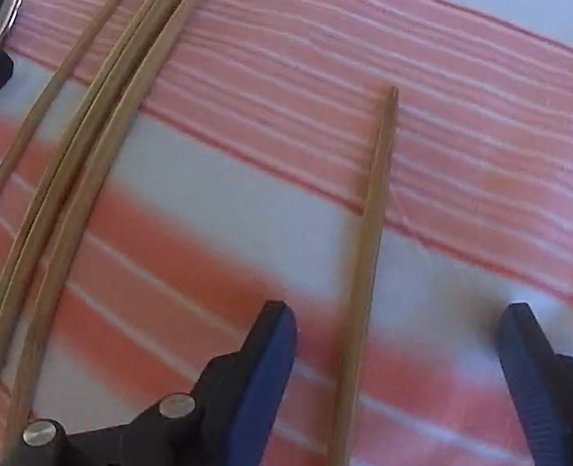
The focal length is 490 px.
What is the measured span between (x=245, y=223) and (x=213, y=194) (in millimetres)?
14

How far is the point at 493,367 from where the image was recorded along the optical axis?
11.3cm

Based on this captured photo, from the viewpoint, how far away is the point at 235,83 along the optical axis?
0.157 metres

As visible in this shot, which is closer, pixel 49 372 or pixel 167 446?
pixel 167 446

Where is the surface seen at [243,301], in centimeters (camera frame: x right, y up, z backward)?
(-1.2, -1.9, -13.4)

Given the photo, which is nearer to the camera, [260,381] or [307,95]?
[260,381]

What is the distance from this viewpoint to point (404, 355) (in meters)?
0.120

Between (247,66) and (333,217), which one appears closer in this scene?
(333,217)

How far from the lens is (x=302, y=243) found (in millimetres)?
135

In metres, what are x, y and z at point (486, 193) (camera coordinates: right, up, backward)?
(0.055, 0.011, -0.126)

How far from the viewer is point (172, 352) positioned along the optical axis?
13.5cm

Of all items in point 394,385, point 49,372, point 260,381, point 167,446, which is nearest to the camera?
point 167,446

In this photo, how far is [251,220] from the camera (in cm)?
14.1

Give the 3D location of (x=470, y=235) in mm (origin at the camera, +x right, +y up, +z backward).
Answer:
(49, -1, -124)

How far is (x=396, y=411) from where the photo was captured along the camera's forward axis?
11.6 cm

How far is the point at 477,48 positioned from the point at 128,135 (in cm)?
12.0

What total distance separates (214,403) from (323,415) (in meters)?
0.044

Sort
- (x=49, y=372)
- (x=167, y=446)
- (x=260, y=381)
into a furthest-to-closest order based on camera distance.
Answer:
(x=49, y=372)
(x=260, y=381)
(x=167, y=446)

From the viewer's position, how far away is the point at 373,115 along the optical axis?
141mm

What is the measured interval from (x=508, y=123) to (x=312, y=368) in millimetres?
90

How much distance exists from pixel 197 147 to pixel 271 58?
39 mm

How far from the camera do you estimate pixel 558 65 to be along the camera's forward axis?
0.131 metres

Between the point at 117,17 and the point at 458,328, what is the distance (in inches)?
6.92
